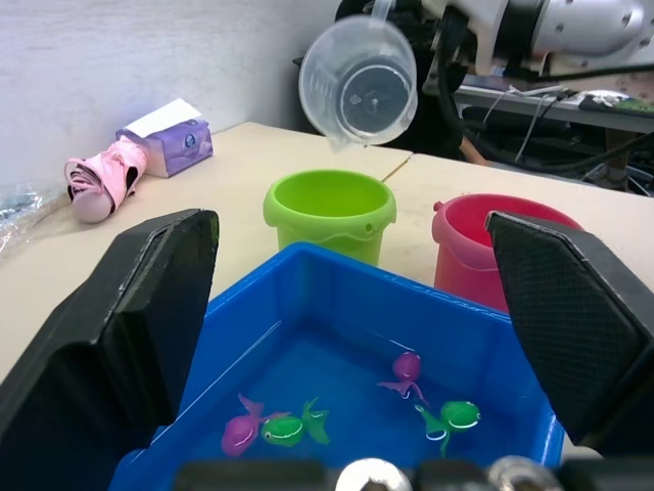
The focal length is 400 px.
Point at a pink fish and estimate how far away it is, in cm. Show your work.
Position in the image: (407, 365)
Edge pixels: (402, 396), (420, 360)
Size in pixels = sqrt((420 - 402)^2 + (396 - 360)^2) = 40 px
True size: about 2.7 cm
Depth = focal length * true size / size in pixels = 400 * 2.7 / 40 = 27.0 cm
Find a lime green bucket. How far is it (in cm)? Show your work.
Position in the image: (337, 224)
Edge pixels: (264, 201), (390, 222)
Size in pixels = sqrt((390 - 264)^2 + (222 - 201)^2) = 128 px
True size: about 11.1 cm
Depth = focal length * true size / size in pixels = 400 * 11.1 / 128 = 34.7 cm
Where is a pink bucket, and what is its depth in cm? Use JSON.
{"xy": [466, 266], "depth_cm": 27.0}
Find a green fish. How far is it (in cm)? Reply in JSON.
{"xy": [284, 432], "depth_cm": 22.9}
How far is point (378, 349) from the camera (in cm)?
29.3
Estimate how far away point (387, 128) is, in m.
0.325
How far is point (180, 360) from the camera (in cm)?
7.1
